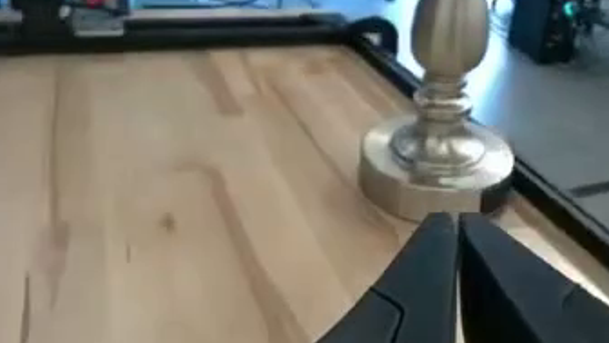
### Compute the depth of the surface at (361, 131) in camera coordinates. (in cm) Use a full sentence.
The surface at (361, 131) has a depth from the camera of 57.7 cm.

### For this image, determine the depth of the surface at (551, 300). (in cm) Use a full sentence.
The z-distance from the camera to the surface at (551, 300) is 6.8 cm.

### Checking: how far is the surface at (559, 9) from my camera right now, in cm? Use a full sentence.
The camera is separated from the surface at (559, 9) by 318.6 cm.

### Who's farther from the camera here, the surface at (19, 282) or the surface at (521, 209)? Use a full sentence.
Between the surface at (19, 282) and the surface at (521, 209), the one lying at greater depth is the surface at (521, 209).

